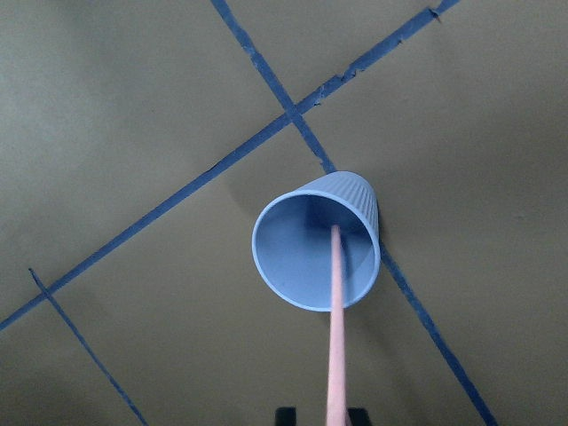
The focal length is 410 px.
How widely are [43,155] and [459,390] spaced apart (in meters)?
0.483

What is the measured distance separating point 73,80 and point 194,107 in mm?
135

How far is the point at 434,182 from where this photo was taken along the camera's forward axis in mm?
325

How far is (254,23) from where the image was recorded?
329mm

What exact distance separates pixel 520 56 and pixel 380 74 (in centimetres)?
9.5

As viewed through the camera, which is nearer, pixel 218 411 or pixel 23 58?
pixel 23 58

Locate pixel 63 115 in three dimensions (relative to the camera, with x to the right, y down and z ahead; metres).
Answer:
(-0.226, -0.098, 0.419)

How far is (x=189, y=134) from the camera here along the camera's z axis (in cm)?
38.0

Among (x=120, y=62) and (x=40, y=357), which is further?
(x=40, y=357)

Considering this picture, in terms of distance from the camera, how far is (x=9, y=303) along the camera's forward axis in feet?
1.788

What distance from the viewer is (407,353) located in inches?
14.97

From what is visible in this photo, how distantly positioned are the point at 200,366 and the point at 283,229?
25.7 centimetres

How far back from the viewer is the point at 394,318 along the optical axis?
0.374 meters

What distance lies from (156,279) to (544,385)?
384mm

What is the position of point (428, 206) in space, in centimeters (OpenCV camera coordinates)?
(11.7, -0.4, 33.2)

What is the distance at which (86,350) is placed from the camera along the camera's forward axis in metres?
0.525

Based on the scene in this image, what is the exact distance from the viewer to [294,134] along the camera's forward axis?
349 mm

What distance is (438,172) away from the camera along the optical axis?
12.65 inches

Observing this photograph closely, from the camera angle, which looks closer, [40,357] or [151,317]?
[151,317]

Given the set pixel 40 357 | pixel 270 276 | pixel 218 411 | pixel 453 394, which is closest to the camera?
pixel 270 276

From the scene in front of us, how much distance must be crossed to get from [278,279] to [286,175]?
4.40 inches

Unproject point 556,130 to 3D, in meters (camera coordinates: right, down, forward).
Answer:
(0.192, -0.058, 0.288)

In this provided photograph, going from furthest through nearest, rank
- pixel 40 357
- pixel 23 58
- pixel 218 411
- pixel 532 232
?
pixel 40 357, pixel 218 411, pixel 23 58, pixel 532 232
